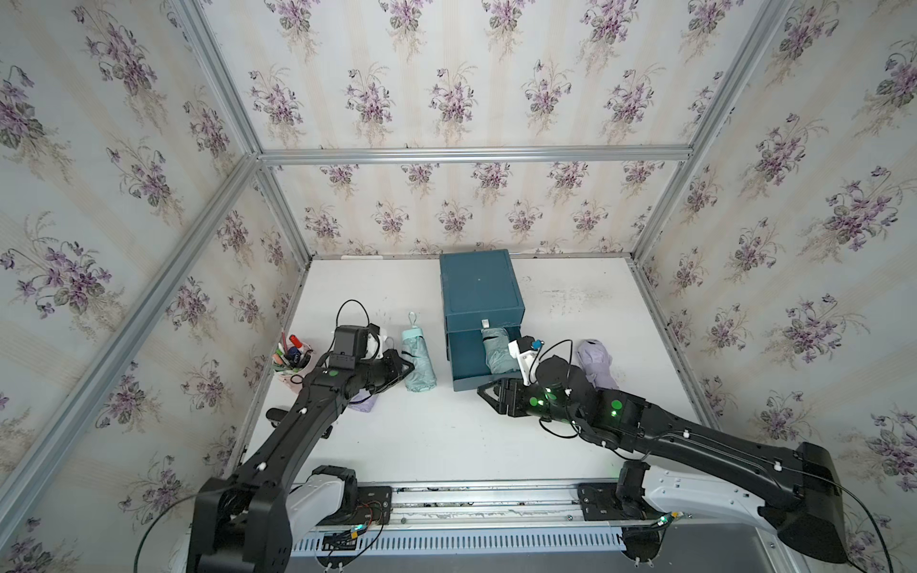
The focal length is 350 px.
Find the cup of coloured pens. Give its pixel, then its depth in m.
(289, 351), 0.877 m
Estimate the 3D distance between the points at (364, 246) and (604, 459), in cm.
96.8
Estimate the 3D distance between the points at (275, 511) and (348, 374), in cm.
23.3
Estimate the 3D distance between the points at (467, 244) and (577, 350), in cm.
52.0
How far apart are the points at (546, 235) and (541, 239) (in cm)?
2.6
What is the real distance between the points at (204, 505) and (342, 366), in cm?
28.3
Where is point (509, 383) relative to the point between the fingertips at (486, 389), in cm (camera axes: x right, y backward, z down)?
3.6, 7.7, -3.3
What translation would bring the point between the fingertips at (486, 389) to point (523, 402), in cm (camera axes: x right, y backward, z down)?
5.9, 9.1, -0.2
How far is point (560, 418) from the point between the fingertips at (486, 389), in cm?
17.6
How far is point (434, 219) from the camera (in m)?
1.17
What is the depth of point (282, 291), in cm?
112.6
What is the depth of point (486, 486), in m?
0.78
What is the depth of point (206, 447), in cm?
78.5
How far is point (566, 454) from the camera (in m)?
0.82
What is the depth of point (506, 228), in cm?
119.3
